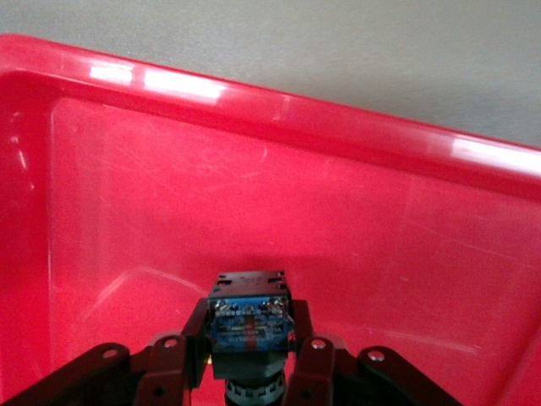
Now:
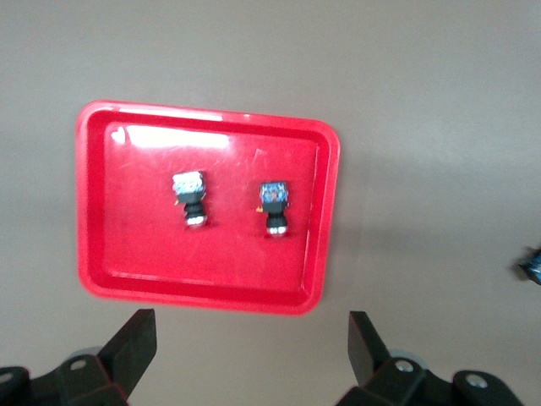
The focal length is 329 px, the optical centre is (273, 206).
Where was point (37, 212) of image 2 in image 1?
out of view
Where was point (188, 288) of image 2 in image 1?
out of view
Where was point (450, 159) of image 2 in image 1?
out of view
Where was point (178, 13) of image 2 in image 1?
out of view
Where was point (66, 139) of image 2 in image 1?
out of view
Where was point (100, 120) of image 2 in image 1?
[25, 93]
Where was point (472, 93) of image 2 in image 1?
out of view
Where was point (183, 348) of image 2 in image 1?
out of view
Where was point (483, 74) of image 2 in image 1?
out of view
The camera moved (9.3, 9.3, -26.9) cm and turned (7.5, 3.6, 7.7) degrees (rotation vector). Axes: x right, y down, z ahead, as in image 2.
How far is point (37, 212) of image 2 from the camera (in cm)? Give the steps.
Match in image 1: out of view, so can't triangulate
Depth by eye ≈ 45.1 cm
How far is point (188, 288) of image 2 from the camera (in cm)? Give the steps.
Match in image 1: out of view, so can't triangulate
Depth by eye ≈ 46.3 cm
